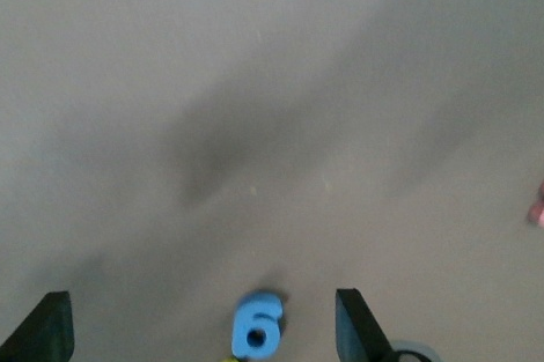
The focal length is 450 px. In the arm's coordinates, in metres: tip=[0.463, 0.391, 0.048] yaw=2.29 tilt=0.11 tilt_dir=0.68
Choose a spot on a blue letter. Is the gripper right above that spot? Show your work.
Blue letter: pixel (257, 325)
Where the gripper would land: (211, 230)
Gap right in the picture ≈ 0.022 m
Gap up in the picture ≈ -0.048 m
Picture right, in the arm's axes = (cos(yaw), sin(yaw)) = (cos(2.29), sin(2.29)) = (-0.659, 0.752)
Picture up, in the arm's axes = (-sin(yaw), cos(yaw)) = (-0.752, -0.659)
Move = gap right × picture right + gap up × picture up = 0.022 × (-0.659, 0.752) + (-0.048) × (-0.752, -0.659) = (0.022, 0.048) m
Goal = tip + move = (0.463, 0.391) + (0.022, 0.048) = (0.485, 0.439) m
Length of the move = √(0.022² + 0.048²) = 0.053 m
Lined up (within 0.02 m)? 0.053 ≥ 0.02, so no
